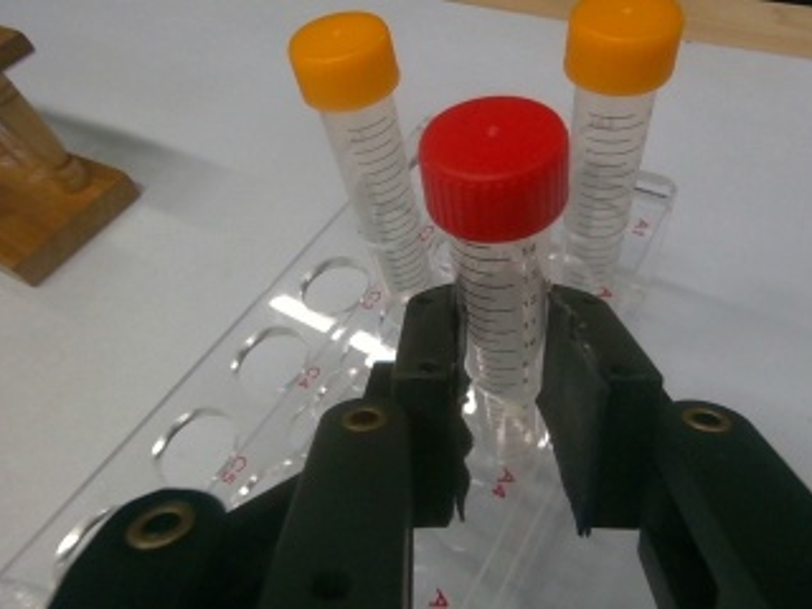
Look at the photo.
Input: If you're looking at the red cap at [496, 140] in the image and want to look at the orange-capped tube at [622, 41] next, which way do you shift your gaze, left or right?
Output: Right
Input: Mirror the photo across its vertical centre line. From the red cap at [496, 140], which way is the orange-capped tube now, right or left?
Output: Left
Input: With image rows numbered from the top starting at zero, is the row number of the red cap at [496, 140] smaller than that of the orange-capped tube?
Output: No
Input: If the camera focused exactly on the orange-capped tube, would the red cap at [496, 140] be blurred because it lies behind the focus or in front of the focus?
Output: In front of the focus
